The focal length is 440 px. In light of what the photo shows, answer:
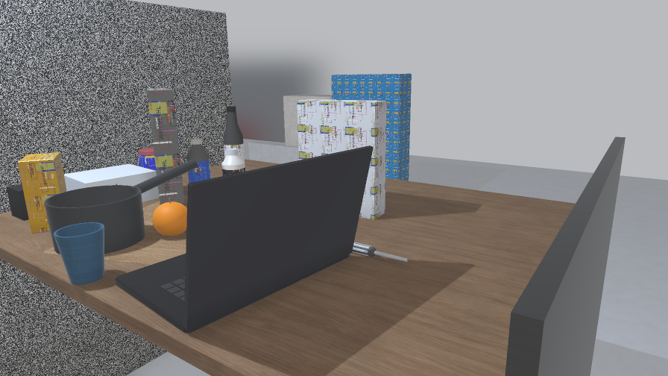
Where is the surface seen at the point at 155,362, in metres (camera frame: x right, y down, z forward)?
(-0.639, 0.623, 1.585)

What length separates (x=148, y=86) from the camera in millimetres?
1446

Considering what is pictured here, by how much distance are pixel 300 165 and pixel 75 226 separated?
0.418 metres

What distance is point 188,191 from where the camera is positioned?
0.490m

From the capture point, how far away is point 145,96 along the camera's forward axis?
4.731 ft

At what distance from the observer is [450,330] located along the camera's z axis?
56.9cm

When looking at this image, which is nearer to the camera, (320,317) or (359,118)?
(320,317)

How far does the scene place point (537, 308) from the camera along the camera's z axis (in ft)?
0.961

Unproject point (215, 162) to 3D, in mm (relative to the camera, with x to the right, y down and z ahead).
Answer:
(-458, -100, 1715)

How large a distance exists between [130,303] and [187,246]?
0.684 feet

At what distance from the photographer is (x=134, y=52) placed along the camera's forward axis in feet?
4.567

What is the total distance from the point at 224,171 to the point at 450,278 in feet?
2.327

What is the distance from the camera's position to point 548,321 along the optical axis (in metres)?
0.295

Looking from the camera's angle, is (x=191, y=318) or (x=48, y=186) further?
(x=48, y=186)

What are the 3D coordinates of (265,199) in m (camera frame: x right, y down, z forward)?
(-0.089, 0.015, 0.579)

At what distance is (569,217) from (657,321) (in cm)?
176.6

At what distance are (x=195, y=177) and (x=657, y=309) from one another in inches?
76.80

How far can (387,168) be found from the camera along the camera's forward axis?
99.95 inches

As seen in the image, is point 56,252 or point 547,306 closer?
point 547,306

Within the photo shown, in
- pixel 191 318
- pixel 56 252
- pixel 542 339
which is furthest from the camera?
pixel 56 252

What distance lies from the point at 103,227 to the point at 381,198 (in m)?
0.571

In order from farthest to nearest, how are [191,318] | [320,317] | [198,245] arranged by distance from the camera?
[320,317]
[191,318]
[198,245]

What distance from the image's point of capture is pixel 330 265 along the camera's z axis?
2.504 feet
